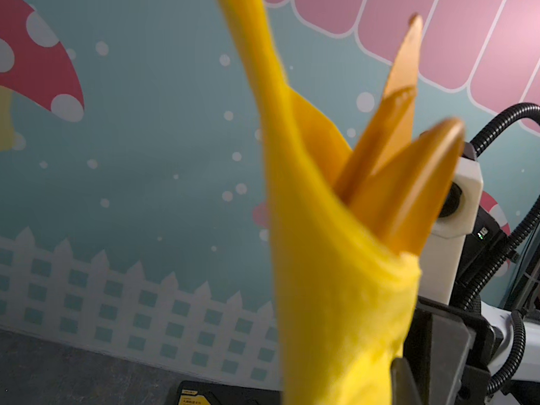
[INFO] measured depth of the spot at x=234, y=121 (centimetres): 61.0
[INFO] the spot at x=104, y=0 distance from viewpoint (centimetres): 58.9
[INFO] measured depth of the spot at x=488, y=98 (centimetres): 51.8
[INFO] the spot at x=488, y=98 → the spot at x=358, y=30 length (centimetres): 24.7
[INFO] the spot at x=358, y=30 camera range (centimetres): 52.5
